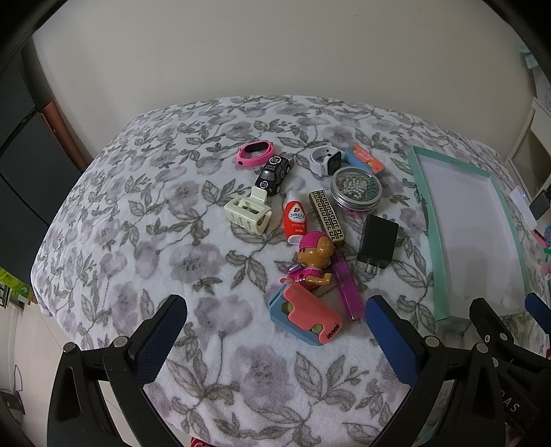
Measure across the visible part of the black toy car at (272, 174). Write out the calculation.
Physical size: about 3.3 cm
Edges: (262, 169), (282, 179)
Apparent size = sqrt((282 - 262)^2 + (179 - 169)^2) = 22 px
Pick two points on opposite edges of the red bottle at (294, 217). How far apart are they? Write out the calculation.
Physical size: about 2.7 cm
Edges: (283, 219), (305, 216)
Apparent size = sqrt((305 - 283)^2 + (219 - 216)^2) = 22 px
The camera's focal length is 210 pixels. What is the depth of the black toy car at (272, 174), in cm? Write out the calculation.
Distance from the camera = focal length * physical size / apparent size = 210 * 3.3 / 22 = 31.5 cm
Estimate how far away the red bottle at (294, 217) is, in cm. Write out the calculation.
Distance from the camera = focal length * physical size / apparent size = 210 * 2.7 / 22 = 25.8 cm
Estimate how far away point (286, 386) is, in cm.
17.4
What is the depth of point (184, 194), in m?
0.317
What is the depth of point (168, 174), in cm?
35.3
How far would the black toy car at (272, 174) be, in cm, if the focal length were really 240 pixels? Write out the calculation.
Distance from the camera = focal length * physical size / apparent size = 240 * 3.3 / 22 = 36.0 cm
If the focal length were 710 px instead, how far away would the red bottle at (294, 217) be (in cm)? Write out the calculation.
Distance from the camera = focal length * physical size / apparent size = 710 * 2.7 / 22 = 87.1 cm
